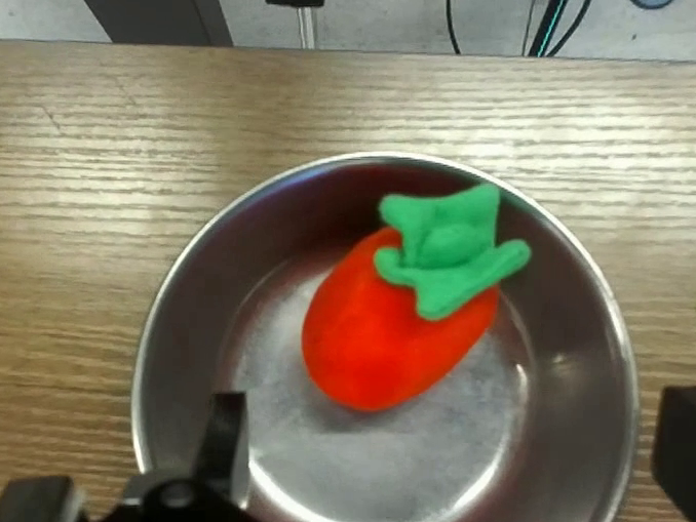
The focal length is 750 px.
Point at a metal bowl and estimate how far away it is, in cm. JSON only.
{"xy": [459, 486], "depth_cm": 22.4}
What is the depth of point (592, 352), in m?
0.192
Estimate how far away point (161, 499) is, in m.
0.112
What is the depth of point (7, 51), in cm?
24.1
